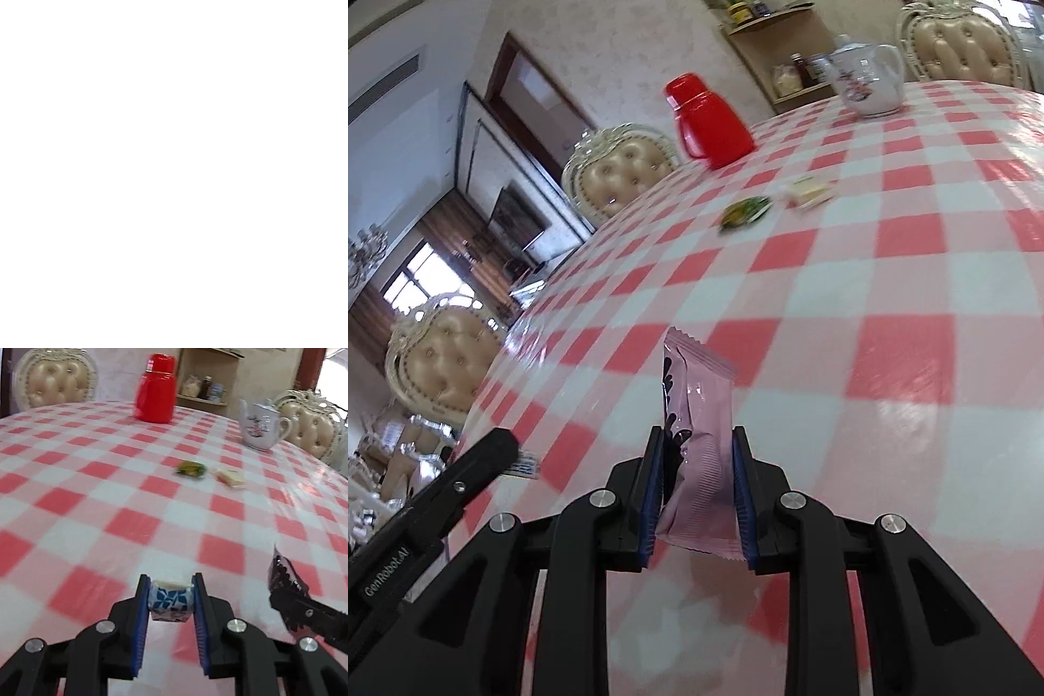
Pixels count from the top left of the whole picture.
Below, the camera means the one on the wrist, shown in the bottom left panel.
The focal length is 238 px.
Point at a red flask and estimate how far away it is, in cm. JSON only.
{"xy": [156, 387], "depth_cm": 64.3}
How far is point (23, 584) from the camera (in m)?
0.180
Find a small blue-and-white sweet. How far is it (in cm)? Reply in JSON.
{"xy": [169, 603], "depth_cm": 10.7}
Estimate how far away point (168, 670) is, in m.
0.151
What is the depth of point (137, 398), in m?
0.677
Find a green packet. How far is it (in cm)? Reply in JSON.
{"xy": [191, 469], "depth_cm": 41.7}
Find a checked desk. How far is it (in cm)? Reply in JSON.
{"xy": [57, 500], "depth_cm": 29.0}
